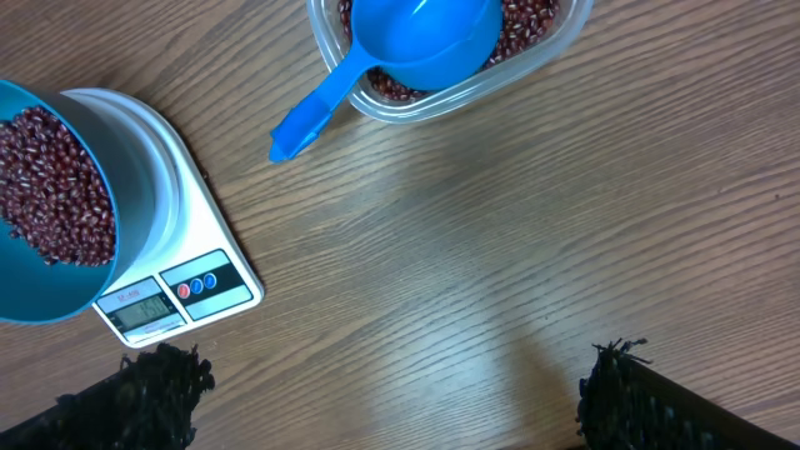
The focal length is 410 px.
- If the end effector travels 0.3 m straight along where it's pointed, does it stop short of the scale near (188, 285)? (yes/no)
= no
- Is the blue bowl near (48, 291) less than 0.2 m away from the gripper tips or not? (yes/no)
= no
- Compute the distance along the gripper's forward axis from the finger tips to the small blue scoop near (426, 38). Answer in m. Just the number.
= 0.187
- Could you tell me how far to the left or right the scale near (188, 285) is from the fingers? Answer in m.
= 0.186 left
